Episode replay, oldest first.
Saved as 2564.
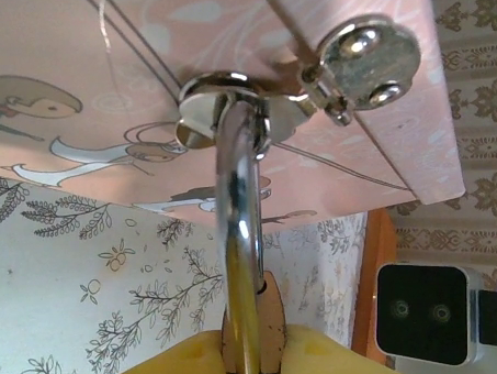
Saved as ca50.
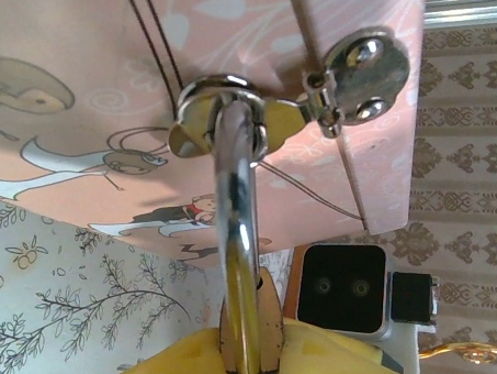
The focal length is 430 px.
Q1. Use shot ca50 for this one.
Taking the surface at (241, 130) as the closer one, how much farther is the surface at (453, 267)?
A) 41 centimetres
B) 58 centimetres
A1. B

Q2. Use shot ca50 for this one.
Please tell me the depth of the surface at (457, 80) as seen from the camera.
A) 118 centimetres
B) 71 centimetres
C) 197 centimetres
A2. B

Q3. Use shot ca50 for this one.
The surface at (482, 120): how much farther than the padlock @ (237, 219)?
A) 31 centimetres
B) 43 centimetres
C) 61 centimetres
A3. C

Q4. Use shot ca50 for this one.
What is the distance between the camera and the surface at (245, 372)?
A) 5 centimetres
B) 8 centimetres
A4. B

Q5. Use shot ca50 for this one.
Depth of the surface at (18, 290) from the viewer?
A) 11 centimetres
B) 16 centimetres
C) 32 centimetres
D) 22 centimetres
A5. B

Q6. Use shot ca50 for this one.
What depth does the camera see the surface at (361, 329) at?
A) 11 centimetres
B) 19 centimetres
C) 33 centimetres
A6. B

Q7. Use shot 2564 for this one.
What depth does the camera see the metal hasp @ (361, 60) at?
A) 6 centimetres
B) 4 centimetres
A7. A

